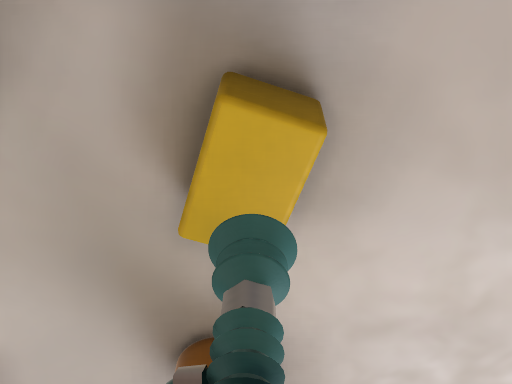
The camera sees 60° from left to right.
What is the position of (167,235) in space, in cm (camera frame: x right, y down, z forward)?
(-4.0, 2.0, 20.2)

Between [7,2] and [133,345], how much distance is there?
177 mm

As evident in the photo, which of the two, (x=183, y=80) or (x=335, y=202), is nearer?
(x=183, y=80)

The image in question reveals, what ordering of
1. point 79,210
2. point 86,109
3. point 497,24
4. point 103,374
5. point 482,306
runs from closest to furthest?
1. point 497,24
2. point 86,109
3. point 79,210
4. point 482,306
5. point 103,374

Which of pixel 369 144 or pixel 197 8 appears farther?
pixel 369 144

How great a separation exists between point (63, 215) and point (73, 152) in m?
0.034

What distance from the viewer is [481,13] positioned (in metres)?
0.147

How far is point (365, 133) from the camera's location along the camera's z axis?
17.2 cm

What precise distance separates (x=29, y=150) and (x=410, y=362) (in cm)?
21.9

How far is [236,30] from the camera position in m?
0.152

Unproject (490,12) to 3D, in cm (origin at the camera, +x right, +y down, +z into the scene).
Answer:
(7.8, -6.0, 14.7)

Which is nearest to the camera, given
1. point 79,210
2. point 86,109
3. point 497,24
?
point 497,24

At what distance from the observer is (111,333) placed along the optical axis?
23.9cm

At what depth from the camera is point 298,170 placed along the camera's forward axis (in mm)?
149

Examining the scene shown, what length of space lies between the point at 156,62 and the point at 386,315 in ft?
0.538

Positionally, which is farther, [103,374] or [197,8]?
[103,374]

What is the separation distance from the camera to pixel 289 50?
155mm

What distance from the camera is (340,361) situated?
0.807ft

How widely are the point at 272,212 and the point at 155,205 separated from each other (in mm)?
60

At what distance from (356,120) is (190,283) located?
0.112 m

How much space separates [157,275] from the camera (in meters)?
0.215

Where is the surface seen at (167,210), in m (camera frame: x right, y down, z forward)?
(-0.039, 0.008, 0.194)

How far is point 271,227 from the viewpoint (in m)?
0.117
